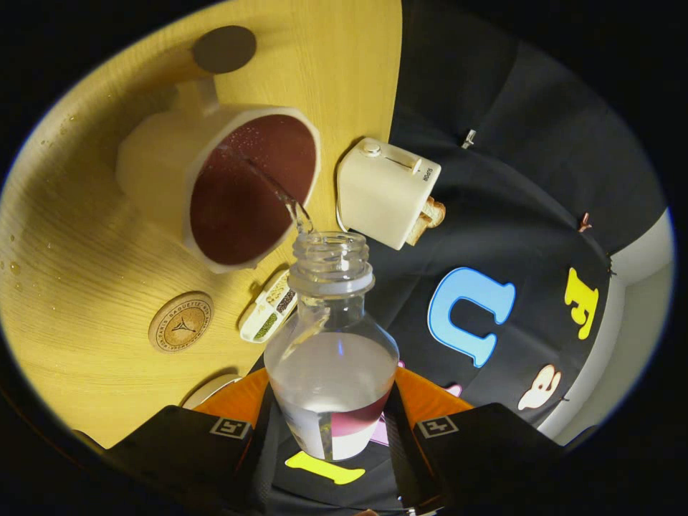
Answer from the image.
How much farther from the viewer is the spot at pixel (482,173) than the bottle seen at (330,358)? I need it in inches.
28.1 inches.
